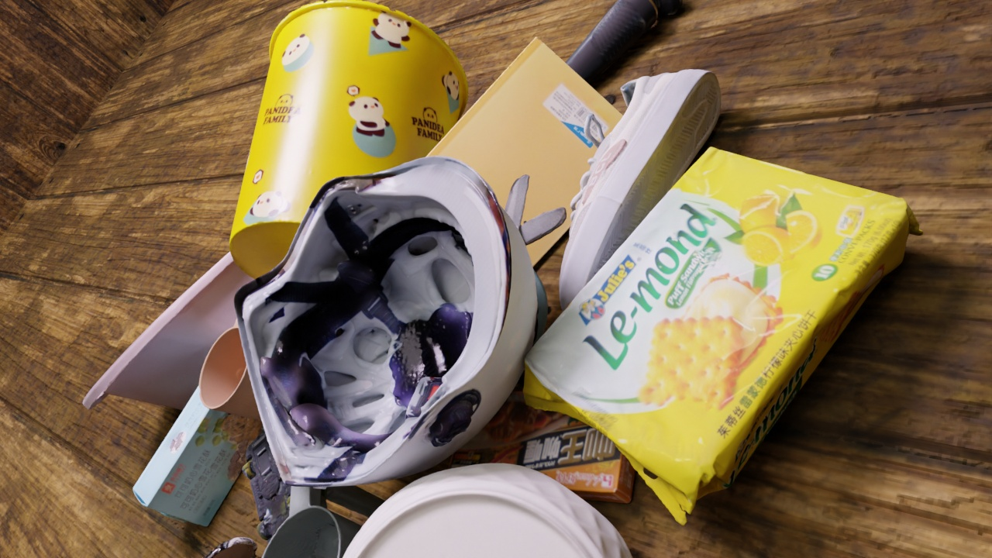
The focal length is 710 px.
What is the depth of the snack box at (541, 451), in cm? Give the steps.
Endpoints: (452, 456), (632, 498)
Physical size: about 14.0 cm
Size in the image = sqrt((632 - 452)^2 + (498 - 456)^2) = 185 px
Depth = focal length * physical size / size in the image = 710 * 14.0 / 185 = 53.7 cm
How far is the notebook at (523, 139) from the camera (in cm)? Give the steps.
Endpoints: (597, 90), (497, 199)
Physical size: about 13.7 cm
Size in the image = sqrt((597 - 497)^2 + (199 - 90)^2) = 148 px
Depth = focal length * physical size / size in the image = 710 * 13.7 / 148 = 65.7 cm
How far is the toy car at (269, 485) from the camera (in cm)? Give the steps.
Endpoints: (256, 437), (278, 527)
Physical size: about 8.8 cm
Size in the image = sqrt((278 - 256)^2 + (527 - 437)^2) = 93 px
Depth = focal length * physical size / size in the image = 710 * 8.8 / 93 = 67.2 cm
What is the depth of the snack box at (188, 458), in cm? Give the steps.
Endpoints: (228, 414), (165, 516)
Physical size: about 12.9 cm
Size in the image = sqrt((228 - 165)^2 + (516 - 414)^2) = 120 px
Depth = focal length * physical size / size in the image = 710 * 12.9 / 120 = 76.3 cm
